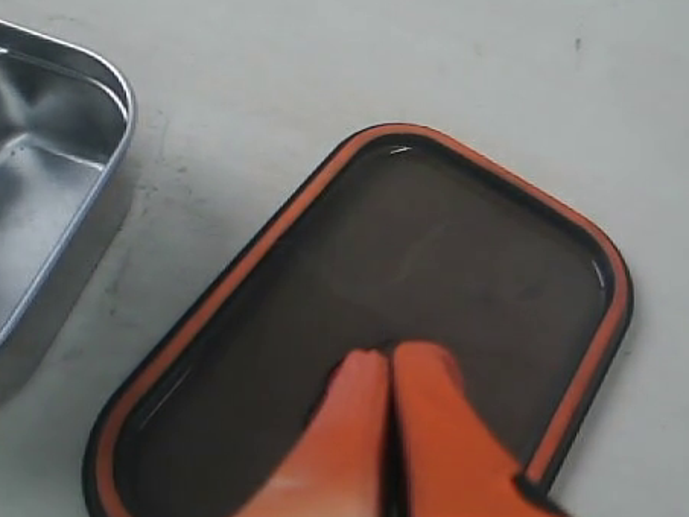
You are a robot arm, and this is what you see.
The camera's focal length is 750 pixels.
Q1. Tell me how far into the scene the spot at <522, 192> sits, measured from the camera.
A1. About 35.2 centimeters

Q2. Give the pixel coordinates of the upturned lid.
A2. <481, 236>

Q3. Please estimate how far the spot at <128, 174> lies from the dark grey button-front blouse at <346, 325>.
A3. Not visible

